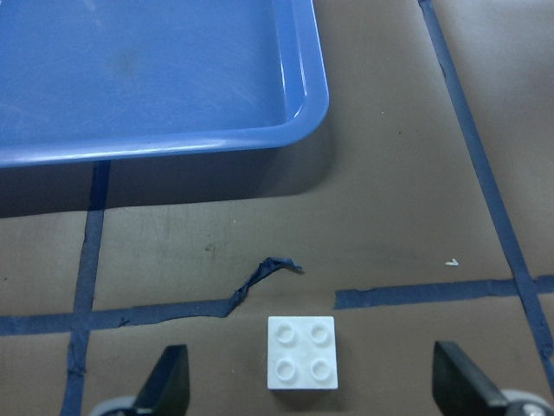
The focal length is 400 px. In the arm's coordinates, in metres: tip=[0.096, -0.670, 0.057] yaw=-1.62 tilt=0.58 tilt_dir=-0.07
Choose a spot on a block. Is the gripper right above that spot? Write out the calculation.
Block: at (300, 341)
Spot straight below the gripper: (306, 363)
Gap right in the picture ≈ -0.001 m
Gap up in the picture ≈ 0.010 m
Picture right, in the arm's axes = (cos(yaw), sin(yaw)) = (cos(-1.62), sin(-1.62)) = (-0.049, -0.999)
Picture up, in the arm's axes = (-sin(yaw), cos(yaw)) = (0.999, -0.049)
Move = gap right × picture right + gap up × picture up = -0.001 × (-0.049, -0.999) + 0.010 × (0.999, -0.049) = (0.010, 0.001) m
Target = tip + move = (0.096, -0.670) + (0.010, 0.001) = (0.106, -0.669) m
Distance to move = √(0.010² + 0.001²) = 0.010 m
Lined up (within 0.02 m)? 0.010 < 0.02, so yes
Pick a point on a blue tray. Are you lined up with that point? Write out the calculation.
Blue tray: at (106, 78)
Spot straight below the gripper: (306, 363)
Gap right in the picture ≈ -0.131 m
Gap up in the picture ≈ 0.193 m
Picture right, in the arm's axes = (cos(yaw), sin(yaw)) = (cos(-1.62), sin(-1.62)) = (-0.049, -0.999)
Picture up, in the arm's axes = (-sin(yaw), cos(yaw)) = (0.999, -0.049)
Move = gap right × picture right + gap up × picture up = -0.131 × (-0.049, -0.999) + 0.193 × (0.999, -0.049) = (0.199, 0.121) m
Target = tip + move = (0.096, -0.670) + (0.199, 0.121) = (0.295, -0.549) m
Distance to move = √(0.199² + 0.121²) = 0.233 m
Lined up (within 0.02 m)? 0.233 ≥ 0.02, so no
